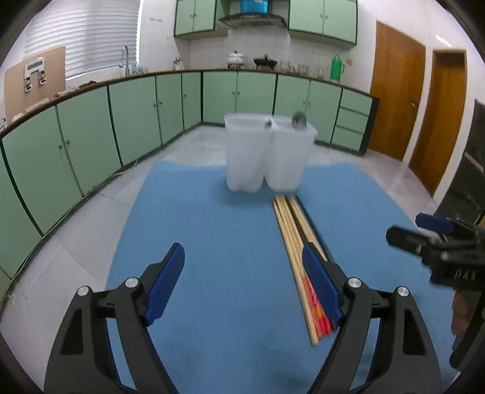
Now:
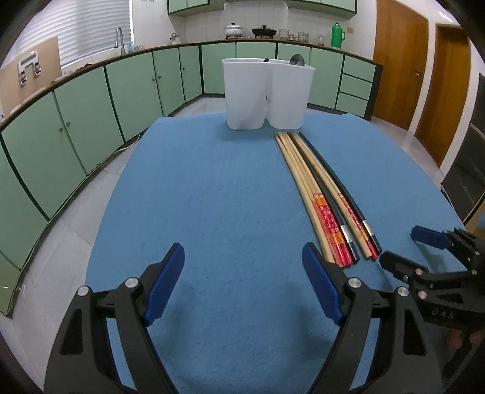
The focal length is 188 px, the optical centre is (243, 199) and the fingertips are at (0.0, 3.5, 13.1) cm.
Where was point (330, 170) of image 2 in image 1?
[321, 240]
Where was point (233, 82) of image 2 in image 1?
[235, 146]
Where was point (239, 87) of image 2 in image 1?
[241, 152]
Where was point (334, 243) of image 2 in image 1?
[317, 316]
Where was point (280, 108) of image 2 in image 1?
[278, 171]
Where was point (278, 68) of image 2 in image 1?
[279, 135]
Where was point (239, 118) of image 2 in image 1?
[239, 181]
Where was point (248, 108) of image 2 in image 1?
[248, 172]
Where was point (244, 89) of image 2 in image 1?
[246, 154]
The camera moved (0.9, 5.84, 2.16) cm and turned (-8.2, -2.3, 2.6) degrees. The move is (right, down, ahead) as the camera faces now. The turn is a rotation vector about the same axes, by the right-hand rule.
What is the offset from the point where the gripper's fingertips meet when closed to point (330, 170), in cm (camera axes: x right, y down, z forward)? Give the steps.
Match in image 1: (321, 240)
Lens distortion: too large to triangulate
Estimated depth ≈ 23.2 cm
Right of the camera ≈ 11.7 cm
Down from the camera ≈ -4.0 cm
From the fingertips = (right, down, depth) - fingertips = (11.7, -4.0, 23.2) - (0.0, 3.5, 13.1) = (11.7, -7.5, 10.1) cm
Between the fingers? no
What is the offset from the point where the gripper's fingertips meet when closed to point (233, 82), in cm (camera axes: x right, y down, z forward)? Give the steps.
Match in image 1: (235, 146)
Lens distortion: too large to triangulate
Estimated depth ≈ 24.2 cm
Right of the camera ≈ -1.5 cm
Down from the camera ≈ -17.7 cm
From the fingertips = (right, down, depth) - fingertips = (-1.5, -17.7, 24.2) - (0.0, 3.5, 13.1) = (-1.5, -21.2, 11.1) cm
Between the fingers? no
